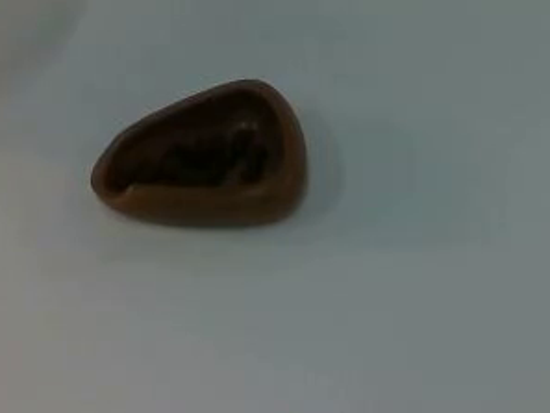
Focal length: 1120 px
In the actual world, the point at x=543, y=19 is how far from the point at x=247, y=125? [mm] 170mm
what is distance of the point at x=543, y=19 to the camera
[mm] 570mm
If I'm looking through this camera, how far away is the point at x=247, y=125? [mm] 516mm
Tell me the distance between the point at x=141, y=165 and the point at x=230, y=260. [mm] 62mm
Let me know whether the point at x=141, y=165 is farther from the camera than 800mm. nope
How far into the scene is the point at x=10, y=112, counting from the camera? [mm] 567mm
